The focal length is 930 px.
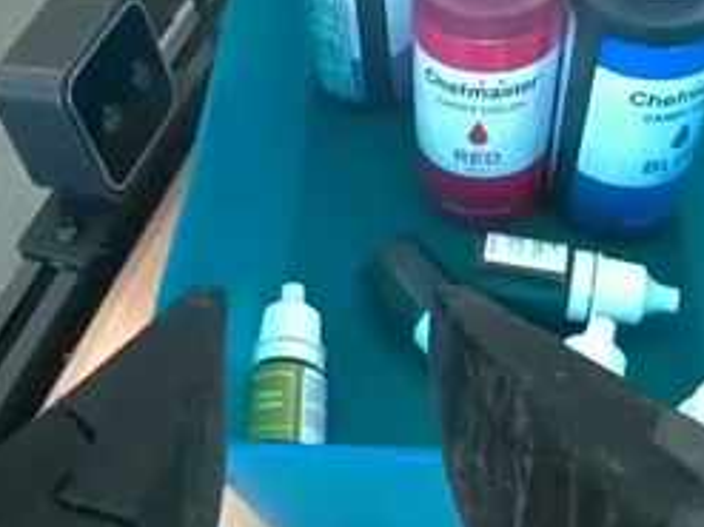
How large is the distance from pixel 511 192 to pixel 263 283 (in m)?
0.069

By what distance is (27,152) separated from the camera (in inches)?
9.87

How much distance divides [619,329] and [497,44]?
0.268ft

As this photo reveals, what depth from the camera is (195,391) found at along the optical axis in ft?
0.259

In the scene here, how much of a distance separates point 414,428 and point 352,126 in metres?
0.101

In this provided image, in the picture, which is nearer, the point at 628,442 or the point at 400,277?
the point at 628,442

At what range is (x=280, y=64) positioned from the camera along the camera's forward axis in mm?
258

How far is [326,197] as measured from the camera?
26.9cm

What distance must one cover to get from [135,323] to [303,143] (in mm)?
74

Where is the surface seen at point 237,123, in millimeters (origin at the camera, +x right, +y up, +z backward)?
(-28, 34, -218)

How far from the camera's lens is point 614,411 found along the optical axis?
0.248ft

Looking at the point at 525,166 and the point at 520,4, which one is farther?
the point at 525,166

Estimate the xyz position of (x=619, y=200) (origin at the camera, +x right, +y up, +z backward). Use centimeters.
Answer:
(6.7, 1.6, -23.8)

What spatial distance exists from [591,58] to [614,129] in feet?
0.066

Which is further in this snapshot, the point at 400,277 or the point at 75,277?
the point at 75,277

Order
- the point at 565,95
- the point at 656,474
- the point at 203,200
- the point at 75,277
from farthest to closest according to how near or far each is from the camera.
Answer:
the point at 75,277
the point at 565,95
the point at 203,200
the point at 656,474

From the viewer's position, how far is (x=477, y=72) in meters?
0.210

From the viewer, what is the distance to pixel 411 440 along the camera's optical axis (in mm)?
226

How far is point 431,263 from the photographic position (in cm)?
23.5

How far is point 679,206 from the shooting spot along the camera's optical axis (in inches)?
9.82

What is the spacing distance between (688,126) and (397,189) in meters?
0.083

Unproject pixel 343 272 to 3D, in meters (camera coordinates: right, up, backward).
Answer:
(-0.003, -0.002, -0.255)

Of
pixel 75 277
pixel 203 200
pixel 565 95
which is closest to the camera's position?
pixel 203 200
